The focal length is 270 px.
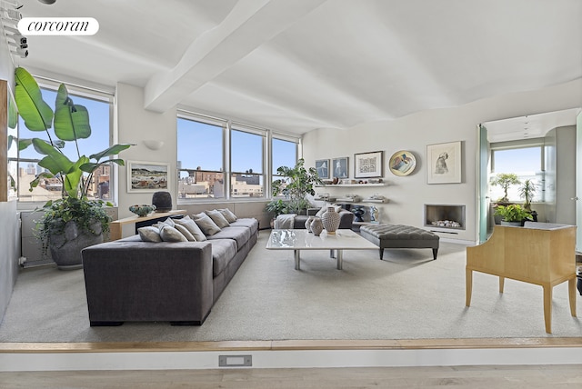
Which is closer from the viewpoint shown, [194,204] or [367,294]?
[367,294]

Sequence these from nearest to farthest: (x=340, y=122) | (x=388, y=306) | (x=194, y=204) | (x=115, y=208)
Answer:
(x=388, y=306), (x=115, y=208), (x=194, y=204), (x=340, y=122)

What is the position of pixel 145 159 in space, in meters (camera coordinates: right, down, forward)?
(-2.61, -0.63, 4.83)

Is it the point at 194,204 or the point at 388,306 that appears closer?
the point at 388,306

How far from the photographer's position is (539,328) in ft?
6.38

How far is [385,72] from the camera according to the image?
3.87 metres

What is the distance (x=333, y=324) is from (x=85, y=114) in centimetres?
399

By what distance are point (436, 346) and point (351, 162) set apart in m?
5.60

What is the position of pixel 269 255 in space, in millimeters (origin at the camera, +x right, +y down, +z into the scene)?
(-323, 927, 4051)

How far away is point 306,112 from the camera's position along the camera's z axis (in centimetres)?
584

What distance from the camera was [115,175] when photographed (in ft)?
15.1

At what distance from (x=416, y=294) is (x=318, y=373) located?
4.78 ft

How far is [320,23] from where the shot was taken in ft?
9.05

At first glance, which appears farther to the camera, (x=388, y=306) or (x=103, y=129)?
(x=103, y=129)

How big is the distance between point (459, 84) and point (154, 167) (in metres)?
5.38

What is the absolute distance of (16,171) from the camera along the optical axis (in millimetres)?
3586

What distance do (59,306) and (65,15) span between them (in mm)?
2889

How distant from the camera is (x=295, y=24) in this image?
2787 mm

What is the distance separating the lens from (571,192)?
14.8ft

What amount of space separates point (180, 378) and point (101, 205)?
3110 millimetres

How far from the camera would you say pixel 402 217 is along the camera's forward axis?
602cm

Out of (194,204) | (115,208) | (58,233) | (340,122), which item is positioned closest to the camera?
(58,233)

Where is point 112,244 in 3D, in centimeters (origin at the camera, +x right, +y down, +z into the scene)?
(-142, 40, 214)
